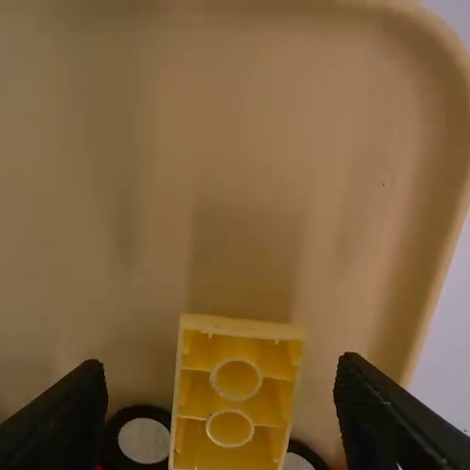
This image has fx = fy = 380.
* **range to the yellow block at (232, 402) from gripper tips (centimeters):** 1.2
